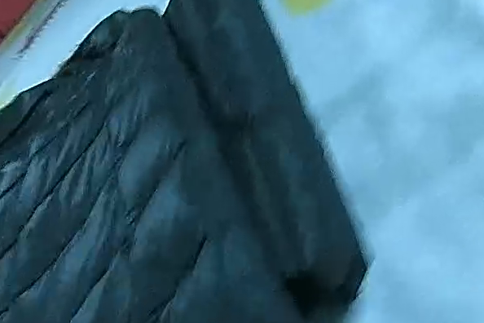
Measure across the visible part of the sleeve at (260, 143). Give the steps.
Physical size ≈ 3.2 cm
Opposite edges: (226, 158), (313, 120)
Size in pixels = √((313 - 226)² + (158 - 120)²) = 95 px
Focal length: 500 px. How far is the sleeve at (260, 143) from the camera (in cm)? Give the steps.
Distance = focal length × physical size / size in pixels = 500 × 3.2 / 95 = 16.8 cm
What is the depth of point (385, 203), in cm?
16.3
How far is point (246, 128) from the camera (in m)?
0.17
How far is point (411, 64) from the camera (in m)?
0.18
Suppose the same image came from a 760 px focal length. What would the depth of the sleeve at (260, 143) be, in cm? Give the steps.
Distance = focal length × physical size / size in pixels = 760 × 3.2 / 95 = 25.6 cm
